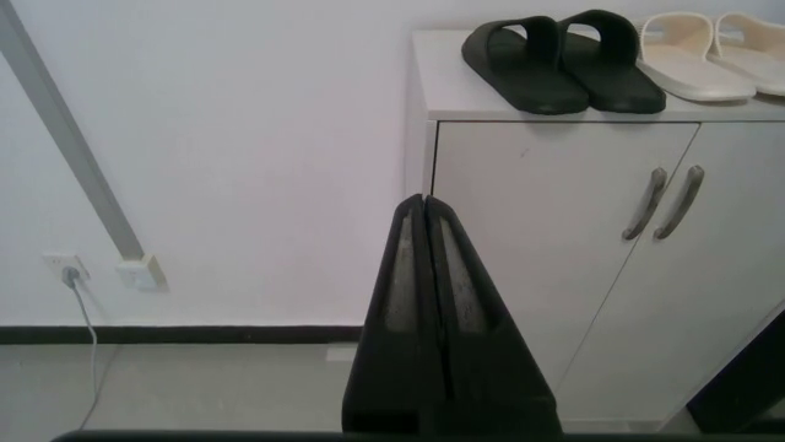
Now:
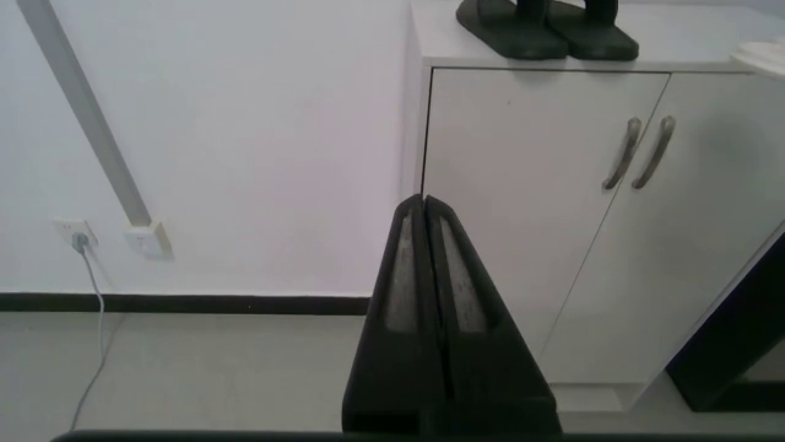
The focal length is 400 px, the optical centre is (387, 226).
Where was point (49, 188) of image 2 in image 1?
[37, 223]
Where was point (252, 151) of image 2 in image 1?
[247, 184]
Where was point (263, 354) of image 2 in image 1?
[261, 388]
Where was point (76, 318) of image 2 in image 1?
[69, 351]
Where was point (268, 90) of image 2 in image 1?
[262, 123]
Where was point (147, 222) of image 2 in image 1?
[140, 256]
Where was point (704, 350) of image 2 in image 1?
[724, 385]
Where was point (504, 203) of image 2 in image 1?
[516, 255]
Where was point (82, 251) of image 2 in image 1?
[73, 285]
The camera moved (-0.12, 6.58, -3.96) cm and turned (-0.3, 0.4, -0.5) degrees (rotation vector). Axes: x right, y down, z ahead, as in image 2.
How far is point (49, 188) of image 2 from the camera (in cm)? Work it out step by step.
In image 1: (37, 223)
Lens distortion: small
Corrected for the turn = (37, 223) rotated by (0.3, -0.4, 0.5) degrees = (32, 218)
Disparity in y = 218 − 188 = 30 px
Pixels from centre = 218 − 226 = -8 px
Depth = (focal length × move down − pixels from centre × move ahead) ÷ disparity = (400 × 6.58 − (-8) × (-3.96)) ÷ 30 = (2632 − 31.68) ÷ 30 = 2600.32 ÷ 30 = 86.7 cm
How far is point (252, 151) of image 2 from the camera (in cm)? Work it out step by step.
In image 1: (247, 184)
Lens distortion: small
Corrected for the turn = (247, 184) rotated by (0.3, -0.4, 0.5) degrees = (244, 181)
Disparity in y = 181 − 151 = 30 px
Pixels from centre = 181 − 226 = -45 px
Depth = (focal length × move down − pixels from centre × move ahead) ÷ disparity = (400 × 6.58 − (-45) × (-3.96)) ÷ 30 = (2632 − 178.2) ÷ 30 = 2453.8 ÷ 30 = 81.8 cm
